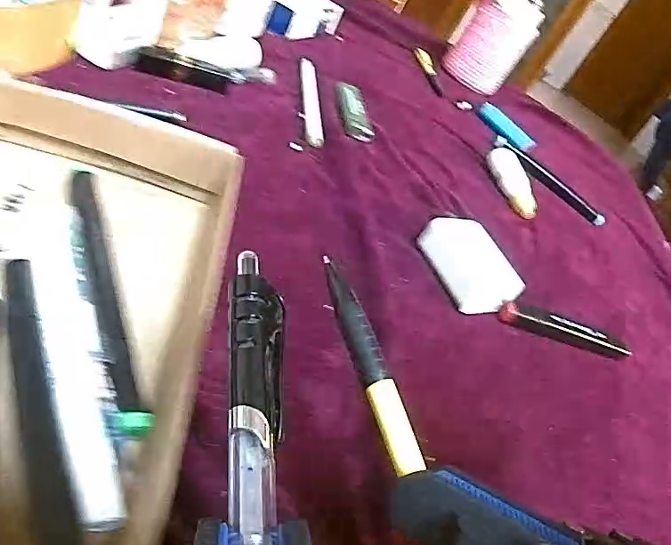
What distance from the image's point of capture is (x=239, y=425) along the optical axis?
0.127 m

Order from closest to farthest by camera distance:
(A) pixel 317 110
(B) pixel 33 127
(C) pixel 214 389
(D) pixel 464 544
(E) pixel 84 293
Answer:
(D) pixel 464 544 → (E) pixel 84 293 → (C) pixel 214 389 → (B) pixel 33 127 → (A) pixel 317 110

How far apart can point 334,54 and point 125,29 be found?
24.7 centimetres

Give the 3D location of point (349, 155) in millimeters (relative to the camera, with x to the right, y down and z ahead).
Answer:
(12, -88, 403)

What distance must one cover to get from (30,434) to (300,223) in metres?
0.204

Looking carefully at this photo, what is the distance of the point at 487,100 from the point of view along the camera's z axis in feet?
2.219

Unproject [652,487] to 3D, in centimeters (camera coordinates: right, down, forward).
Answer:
(23.8, 13.9, 32.8)

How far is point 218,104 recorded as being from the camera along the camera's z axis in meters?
0.378

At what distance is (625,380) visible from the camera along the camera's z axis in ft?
1.295

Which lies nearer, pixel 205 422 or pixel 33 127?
pixel 205 422

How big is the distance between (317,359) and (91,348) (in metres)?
0.110

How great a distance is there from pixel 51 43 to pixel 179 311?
24.1 centimetres

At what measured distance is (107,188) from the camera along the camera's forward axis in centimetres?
26.8

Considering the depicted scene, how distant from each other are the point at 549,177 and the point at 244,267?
1.639 feet

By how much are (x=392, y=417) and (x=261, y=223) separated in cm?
17.4

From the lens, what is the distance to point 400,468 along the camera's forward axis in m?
0.151

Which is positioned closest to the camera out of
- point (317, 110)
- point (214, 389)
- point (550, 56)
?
point (214, 389)

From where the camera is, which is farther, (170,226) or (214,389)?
(170,226)

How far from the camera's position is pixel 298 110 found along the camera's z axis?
1.383 ft

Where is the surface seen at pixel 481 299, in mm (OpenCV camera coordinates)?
(91, 14, 335)

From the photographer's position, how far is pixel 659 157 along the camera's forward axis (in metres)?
2.953

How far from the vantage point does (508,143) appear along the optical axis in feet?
1.937

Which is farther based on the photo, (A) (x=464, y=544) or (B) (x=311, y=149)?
(B) (x=311, y=149)
